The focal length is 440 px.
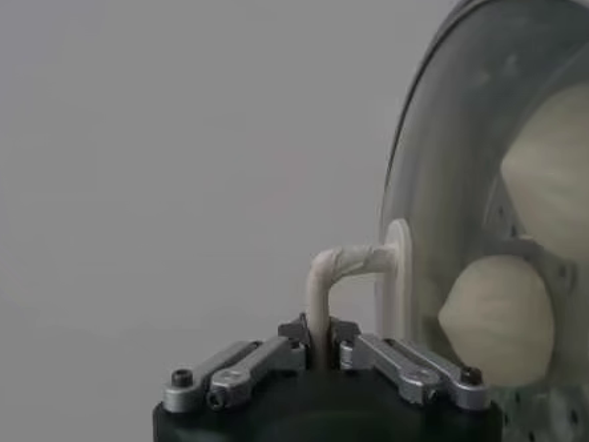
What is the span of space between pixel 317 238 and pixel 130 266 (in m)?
0.210

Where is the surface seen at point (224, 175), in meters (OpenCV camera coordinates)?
(-0.079, -0.051, 0.489)

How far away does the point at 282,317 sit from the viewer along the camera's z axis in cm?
49.6

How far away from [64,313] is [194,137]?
0.240m

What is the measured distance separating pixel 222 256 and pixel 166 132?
0.150 meters

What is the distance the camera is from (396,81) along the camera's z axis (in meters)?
0.477

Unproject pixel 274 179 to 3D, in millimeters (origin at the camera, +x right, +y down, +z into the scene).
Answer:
(-23, -47, 493)

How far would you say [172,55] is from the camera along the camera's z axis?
470 mm

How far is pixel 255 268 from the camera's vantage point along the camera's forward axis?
0.495m

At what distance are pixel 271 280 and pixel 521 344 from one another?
0.304m

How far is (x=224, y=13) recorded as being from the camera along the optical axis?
45.6 centimetres

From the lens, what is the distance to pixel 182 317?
487 millimetres

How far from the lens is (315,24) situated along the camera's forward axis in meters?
0.461

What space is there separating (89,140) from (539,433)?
1.559 feet

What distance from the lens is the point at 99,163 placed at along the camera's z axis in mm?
477

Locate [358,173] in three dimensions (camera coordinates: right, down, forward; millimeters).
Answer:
(72, -53, 498)

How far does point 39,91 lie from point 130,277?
0.219 m

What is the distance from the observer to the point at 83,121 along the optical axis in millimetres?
471
